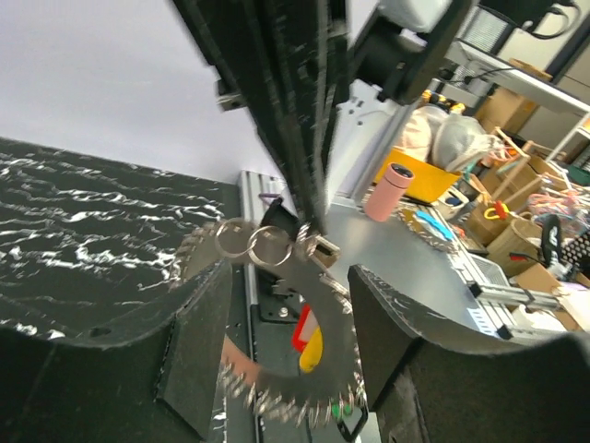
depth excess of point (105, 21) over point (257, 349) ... 10.3 centimeters.
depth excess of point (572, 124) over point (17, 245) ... 321.2 centimeters.
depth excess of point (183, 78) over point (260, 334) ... 16.6 centimeters.
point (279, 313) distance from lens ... 55.2 centimeters.
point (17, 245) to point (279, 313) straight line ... 38.0 centimeters.
